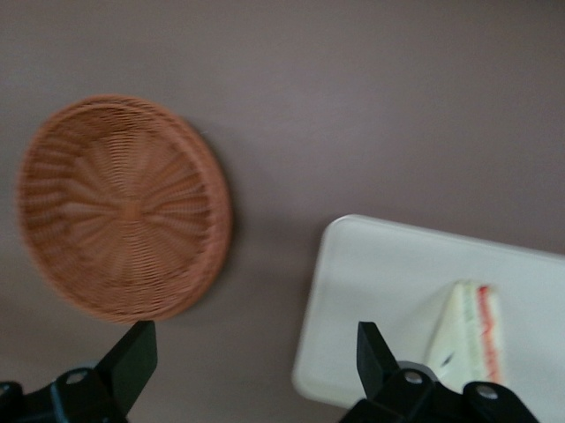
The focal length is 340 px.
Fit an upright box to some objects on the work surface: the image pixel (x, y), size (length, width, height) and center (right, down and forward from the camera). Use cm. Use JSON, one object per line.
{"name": "brown wicker basket", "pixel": [124, 209], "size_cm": [28.0, 27.9, 5.7], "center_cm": [-20.2, 0.0, 45.5]}

